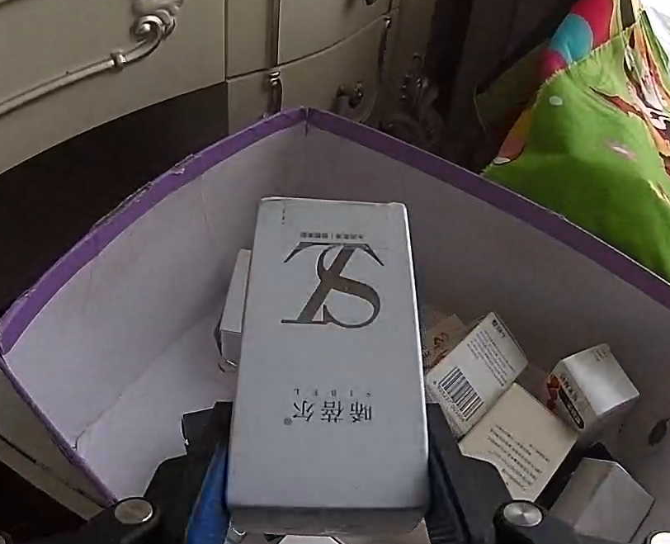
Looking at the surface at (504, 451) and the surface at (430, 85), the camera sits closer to the surface at (504, 451).
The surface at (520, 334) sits 324 millimeters from the camera.
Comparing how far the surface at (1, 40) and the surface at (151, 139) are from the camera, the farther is the surface at (151, 139).
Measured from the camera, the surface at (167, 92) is 323 millimeters away.
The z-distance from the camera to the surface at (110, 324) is 254 millimeters.
